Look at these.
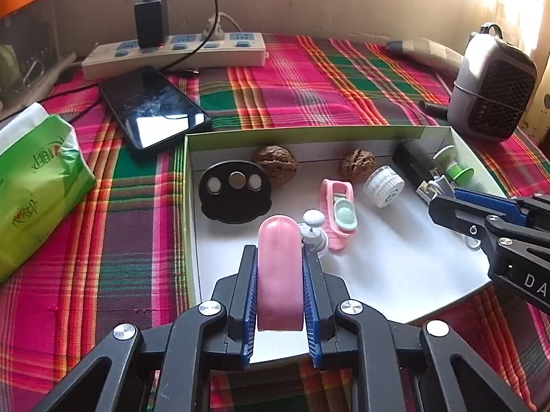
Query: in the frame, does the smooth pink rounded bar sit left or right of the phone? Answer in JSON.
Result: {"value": "right"}
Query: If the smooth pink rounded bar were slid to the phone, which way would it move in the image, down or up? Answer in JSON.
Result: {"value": "up"}
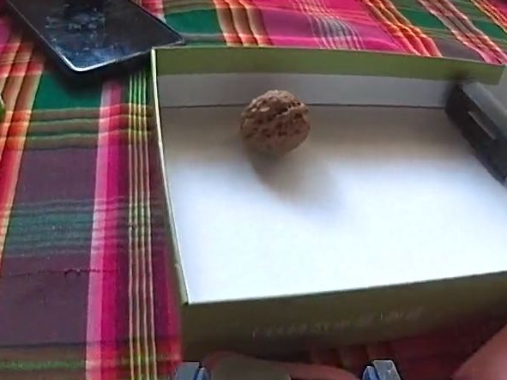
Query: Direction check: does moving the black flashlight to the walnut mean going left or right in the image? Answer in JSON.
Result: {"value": "left"}
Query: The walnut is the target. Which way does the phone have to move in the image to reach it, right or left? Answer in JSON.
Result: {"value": "right"}
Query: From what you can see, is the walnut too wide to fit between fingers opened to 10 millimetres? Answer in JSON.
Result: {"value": true}
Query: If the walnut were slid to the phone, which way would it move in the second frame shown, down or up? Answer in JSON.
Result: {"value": "up"}
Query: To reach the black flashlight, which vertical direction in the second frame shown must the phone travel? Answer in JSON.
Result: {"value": "down"}
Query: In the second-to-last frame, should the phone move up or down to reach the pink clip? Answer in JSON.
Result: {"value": "down"}
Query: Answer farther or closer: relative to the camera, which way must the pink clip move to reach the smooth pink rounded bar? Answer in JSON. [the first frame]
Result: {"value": "closer"}
